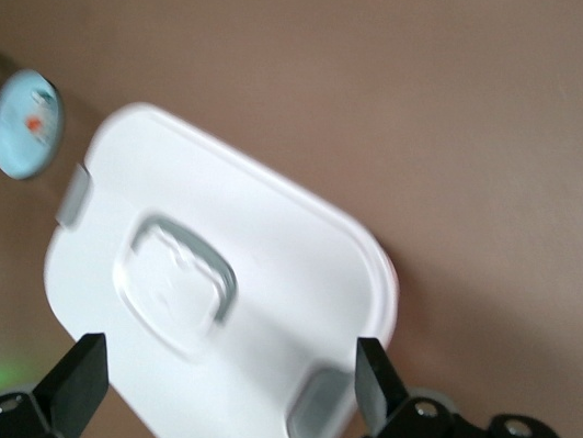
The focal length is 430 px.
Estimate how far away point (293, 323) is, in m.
0.299
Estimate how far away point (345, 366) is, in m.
0.277
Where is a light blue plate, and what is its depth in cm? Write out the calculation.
Position in the image: (25, 130)
Edges: (26, 70), (26, 177)
Size in the image = 177 - 70 = 107 px
Real size ≈ 19.5 cm
Depth = focal length * real size / size in the image = 430 * 19.5 / 107 = 78.4 cm
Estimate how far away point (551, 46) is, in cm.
37.4
